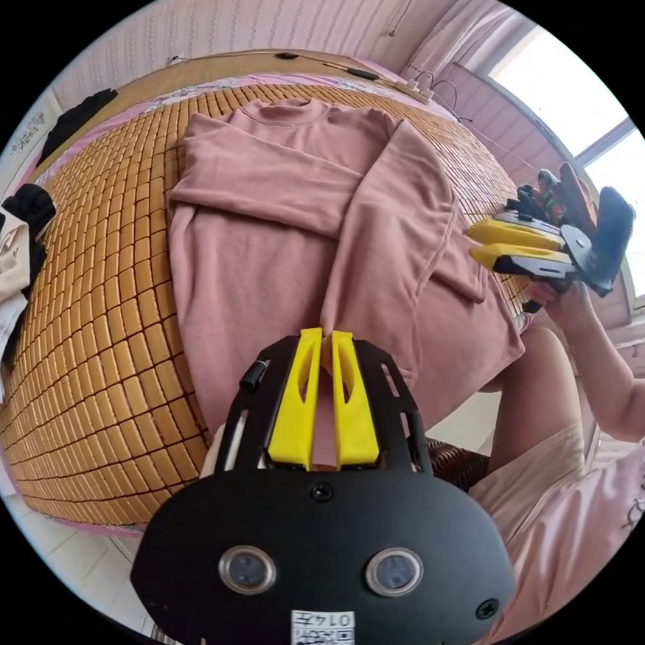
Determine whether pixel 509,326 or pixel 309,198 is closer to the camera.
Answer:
Pixel 309,198.
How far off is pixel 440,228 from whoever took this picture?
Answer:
269 mm.
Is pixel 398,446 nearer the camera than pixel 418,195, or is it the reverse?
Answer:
Pixel 398,446.
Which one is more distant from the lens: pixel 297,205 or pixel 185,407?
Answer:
Pixel 297,205.
